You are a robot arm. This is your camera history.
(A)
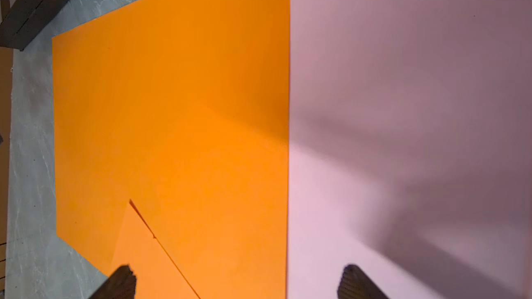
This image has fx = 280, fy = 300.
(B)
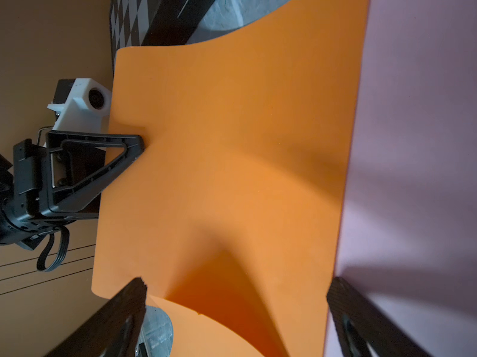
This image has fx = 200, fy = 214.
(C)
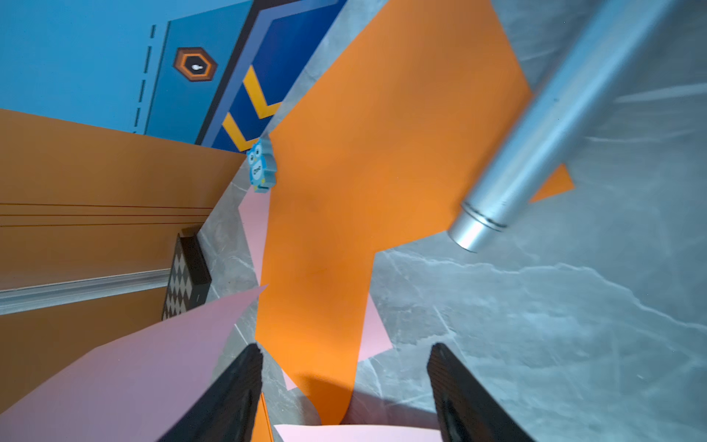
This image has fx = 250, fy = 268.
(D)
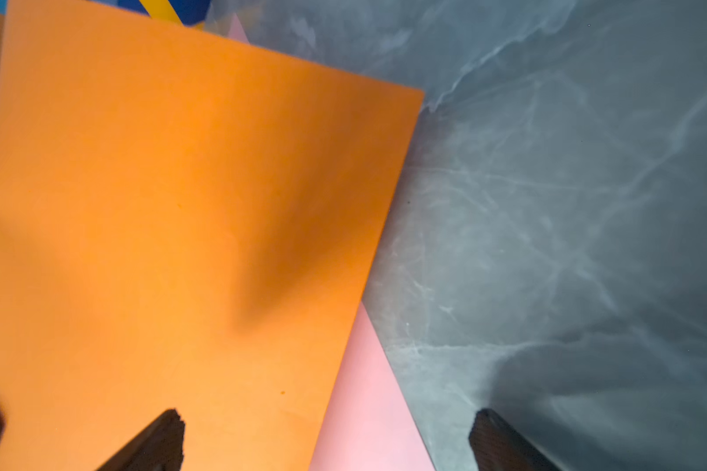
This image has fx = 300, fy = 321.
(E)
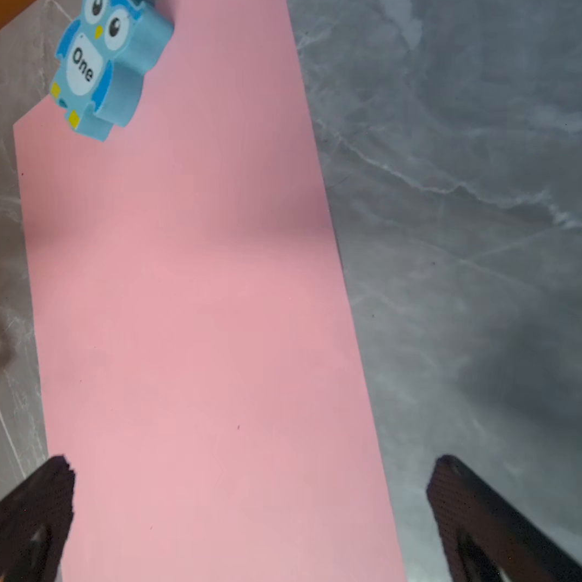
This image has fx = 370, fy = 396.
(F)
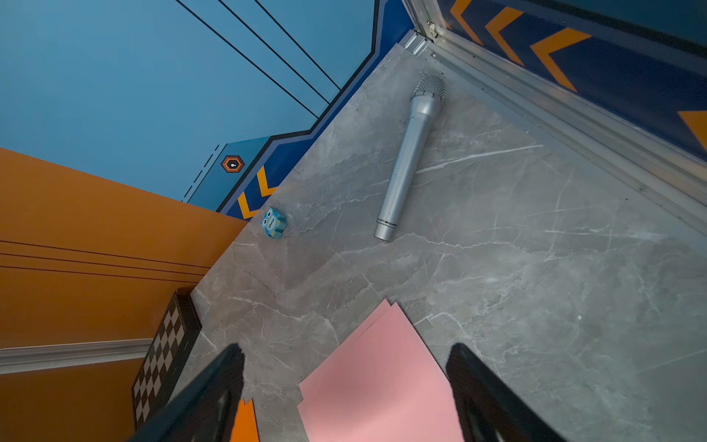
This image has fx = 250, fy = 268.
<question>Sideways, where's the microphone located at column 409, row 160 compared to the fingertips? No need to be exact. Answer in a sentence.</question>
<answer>It's 9 centimeters to the right.</answer>
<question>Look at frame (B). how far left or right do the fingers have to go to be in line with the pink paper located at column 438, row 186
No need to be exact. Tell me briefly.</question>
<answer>Probably 7 centimeters to the right.</answer>
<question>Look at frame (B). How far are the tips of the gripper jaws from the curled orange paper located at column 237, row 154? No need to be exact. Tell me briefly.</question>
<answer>Looks like 8 centimeters.</answer>
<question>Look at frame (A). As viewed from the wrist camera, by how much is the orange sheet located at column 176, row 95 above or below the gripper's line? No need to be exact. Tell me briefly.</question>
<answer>2 centimeters up.</answer>
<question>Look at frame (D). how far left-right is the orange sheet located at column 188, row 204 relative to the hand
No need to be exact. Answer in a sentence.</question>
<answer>It comes to 6 centimeters to the left.</answer>
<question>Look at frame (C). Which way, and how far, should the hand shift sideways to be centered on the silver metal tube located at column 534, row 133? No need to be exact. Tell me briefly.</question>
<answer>Just about 10 centimeters to the right.</answer>
